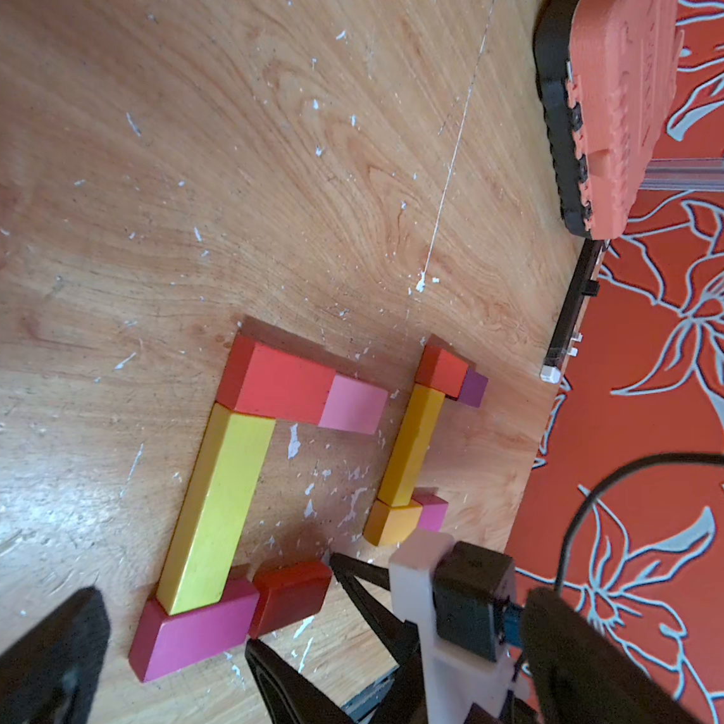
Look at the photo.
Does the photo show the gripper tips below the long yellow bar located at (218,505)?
yes
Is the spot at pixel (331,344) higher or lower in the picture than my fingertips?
higher
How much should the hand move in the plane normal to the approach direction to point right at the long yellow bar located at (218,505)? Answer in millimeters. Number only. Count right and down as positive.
-42, 51
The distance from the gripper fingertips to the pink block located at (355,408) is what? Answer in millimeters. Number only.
161
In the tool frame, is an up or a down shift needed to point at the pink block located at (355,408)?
down
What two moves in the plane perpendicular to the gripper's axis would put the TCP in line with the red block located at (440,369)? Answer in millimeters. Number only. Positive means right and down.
97, 58
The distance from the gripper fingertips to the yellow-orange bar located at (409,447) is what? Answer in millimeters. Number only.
241
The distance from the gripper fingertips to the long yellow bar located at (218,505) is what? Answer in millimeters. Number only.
106
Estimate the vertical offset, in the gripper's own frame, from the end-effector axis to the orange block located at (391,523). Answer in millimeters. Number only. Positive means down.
162
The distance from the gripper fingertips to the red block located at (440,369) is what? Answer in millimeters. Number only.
252
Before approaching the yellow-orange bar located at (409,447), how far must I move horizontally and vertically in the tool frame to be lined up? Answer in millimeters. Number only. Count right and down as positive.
75, 109
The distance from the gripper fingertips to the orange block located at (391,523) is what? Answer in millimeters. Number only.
251
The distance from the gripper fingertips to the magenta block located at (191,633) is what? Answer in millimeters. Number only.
135
